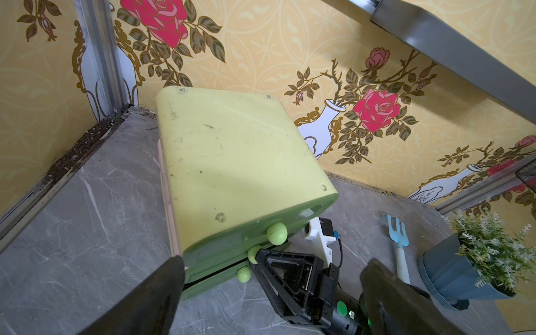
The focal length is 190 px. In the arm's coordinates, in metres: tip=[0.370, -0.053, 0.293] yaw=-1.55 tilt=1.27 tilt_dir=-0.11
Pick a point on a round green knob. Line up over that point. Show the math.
Round green knob: pixel (278, 234)
Where the gripper would land: (200, 327)
Offset right in the image ~ 0.046 m
Offset up in the image ~ 0.061 m
Image right, in the arm's axes = (cos(yaw), sin(yaw)) = (cos(-1.55), sin(-1.55)) = (0.021, -1.000)
Image up, in the arm's axes = (-sin(yaw), cos(yaw)) = (1.000, 0.021)
Move = offset right * image right + offset up * image up = 0.046 * (0.021, -1.000) + 0.061 * (1.000, 0.021) = (0.062, -0.045) m
Target = tip + move = (0.370, -0.053) + (0.062, -0.045) = (0.432, -0.098) m
Distance to move = sqrt(0.062**2 + (-0.045)**2) = 0.077 m
Lined up to begin with (within 0.02 m)? 0.077 >= 0.02, so no
